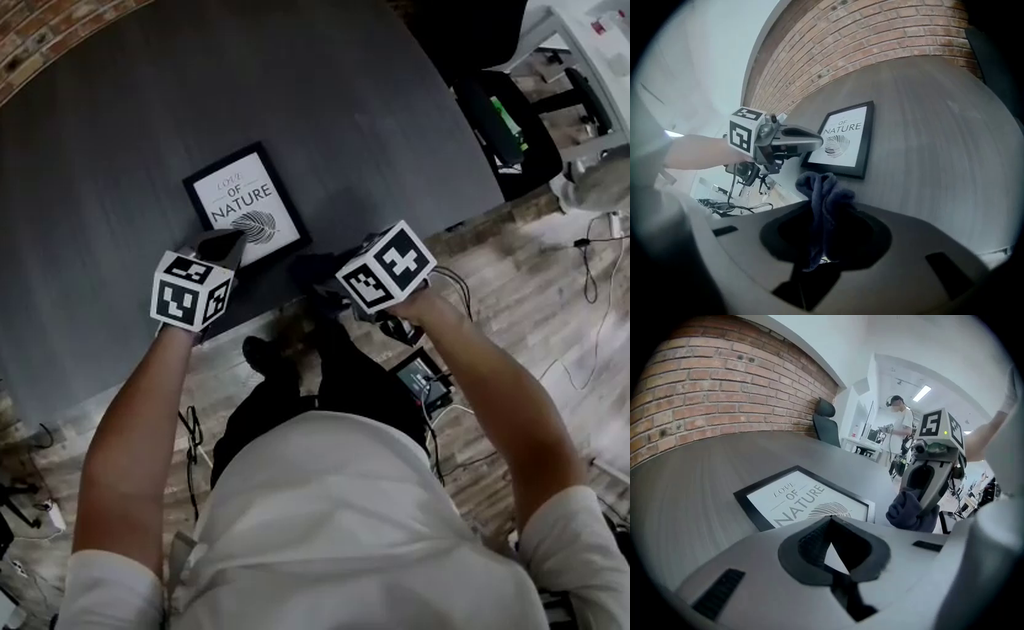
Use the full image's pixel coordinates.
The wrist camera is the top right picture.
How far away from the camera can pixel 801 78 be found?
686 millimetres

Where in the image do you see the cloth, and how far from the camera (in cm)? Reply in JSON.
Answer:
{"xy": [822, 192], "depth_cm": 9.6}

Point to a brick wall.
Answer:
(876, 44)

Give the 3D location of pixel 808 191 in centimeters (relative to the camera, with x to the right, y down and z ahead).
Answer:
(-2.1, 4.2, 10.5)

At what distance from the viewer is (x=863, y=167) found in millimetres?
145

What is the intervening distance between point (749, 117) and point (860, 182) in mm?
230

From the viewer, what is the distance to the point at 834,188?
0.316 ft

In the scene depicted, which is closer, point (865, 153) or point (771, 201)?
point (865, 153)

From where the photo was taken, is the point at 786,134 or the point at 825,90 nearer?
the point at 786,134

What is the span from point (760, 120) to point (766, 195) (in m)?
2.26

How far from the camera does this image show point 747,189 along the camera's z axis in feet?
9.19

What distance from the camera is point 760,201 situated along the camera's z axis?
5.923 ft

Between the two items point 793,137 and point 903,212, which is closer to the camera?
point 903,212

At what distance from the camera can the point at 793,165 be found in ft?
0.94

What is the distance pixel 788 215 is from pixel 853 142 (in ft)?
0.55

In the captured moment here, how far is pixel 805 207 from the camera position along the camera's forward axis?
8.1 cm

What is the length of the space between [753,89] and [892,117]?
1.67m

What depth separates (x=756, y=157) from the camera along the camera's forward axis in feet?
0.53

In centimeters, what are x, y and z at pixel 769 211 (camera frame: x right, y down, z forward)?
(-4.7, 4.7, 6.4)
